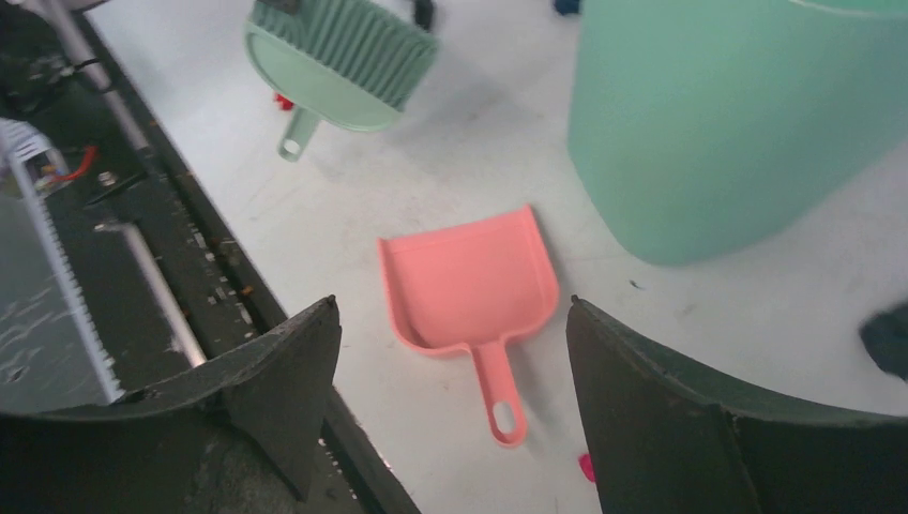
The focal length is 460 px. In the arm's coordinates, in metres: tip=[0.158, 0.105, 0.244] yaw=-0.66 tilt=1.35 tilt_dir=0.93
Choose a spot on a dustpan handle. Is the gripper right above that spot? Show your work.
Dustpan handle: pixel (497, 402)
Going straight down, the gripper lands at: (481, 411)
Gap right in the image ≈ 0.012 m
Gap up in the image ≈ 0.002 m
Image right, in the arm's axes = (cos(yaw), sin(yaw)) = (cos(-0.66), sin(-0.66)) = (0.790, -0.613)
Image up, in the arm's axes = (-sin(yaw), cos(yaw)) = (0.613, 0.790)
Move = gap right × image right + gap up × image up = 0.012 × (0.790, -0.613) + 0.002 × (0.613, 0.790) = (0.011, -0.006) m
New position = tip + move = (0.158, 0.105) + (0.011, -0.006) = (0.169, 0.099) m
Length of the move = √(0.011² + (-0.006)²) = 0.013 m
Lined up (within 0.02 m)? 0.013 < 0.02, so yes
